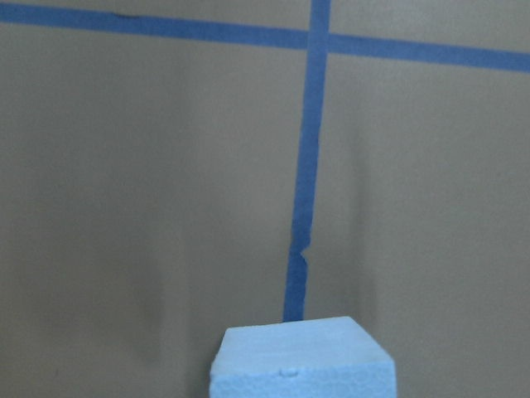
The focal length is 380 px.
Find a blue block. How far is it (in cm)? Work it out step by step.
Position in the image: (320, 358)
Edges: (216, 357), (389, 357)
Apparent size = 389 - 216 = 173 px
Physical size ~ 5.6 cm
Distance from the camera = focal length * physical size / apparent size = 380 * 5.6 / 173 = 12.3 cm
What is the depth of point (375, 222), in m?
0.188
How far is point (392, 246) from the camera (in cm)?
18.8
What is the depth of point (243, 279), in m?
0.186
